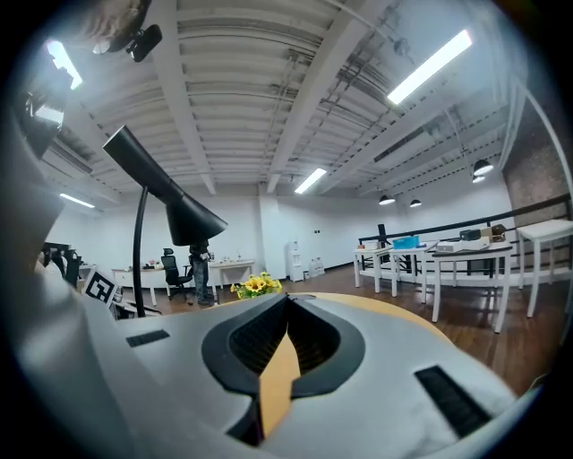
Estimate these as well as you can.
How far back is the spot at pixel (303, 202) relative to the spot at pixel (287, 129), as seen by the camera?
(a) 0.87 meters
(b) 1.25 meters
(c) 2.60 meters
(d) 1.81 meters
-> (c)
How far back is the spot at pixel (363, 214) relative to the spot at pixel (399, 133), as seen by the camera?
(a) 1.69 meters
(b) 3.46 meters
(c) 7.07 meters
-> (b)
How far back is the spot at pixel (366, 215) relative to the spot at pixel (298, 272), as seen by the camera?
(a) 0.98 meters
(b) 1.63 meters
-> (b)
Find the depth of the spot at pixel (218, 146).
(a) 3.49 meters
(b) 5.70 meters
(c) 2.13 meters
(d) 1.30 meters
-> (c)
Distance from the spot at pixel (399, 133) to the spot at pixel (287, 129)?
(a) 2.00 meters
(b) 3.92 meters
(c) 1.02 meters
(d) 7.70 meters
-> (a)
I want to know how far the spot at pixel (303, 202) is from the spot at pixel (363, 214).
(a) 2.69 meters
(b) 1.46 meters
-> (a)
